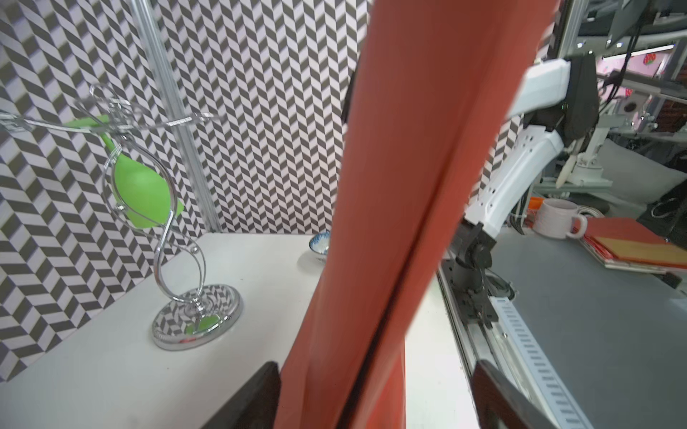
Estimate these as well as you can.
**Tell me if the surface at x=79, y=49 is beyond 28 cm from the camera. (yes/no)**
Yes.

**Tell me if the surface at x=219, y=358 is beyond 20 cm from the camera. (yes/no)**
Yes.

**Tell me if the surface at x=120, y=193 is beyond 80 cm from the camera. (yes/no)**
No.

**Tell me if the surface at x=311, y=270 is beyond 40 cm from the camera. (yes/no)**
Yes.

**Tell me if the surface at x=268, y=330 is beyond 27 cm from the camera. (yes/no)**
Yes.

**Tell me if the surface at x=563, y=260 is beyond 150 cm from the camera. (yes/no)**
No.

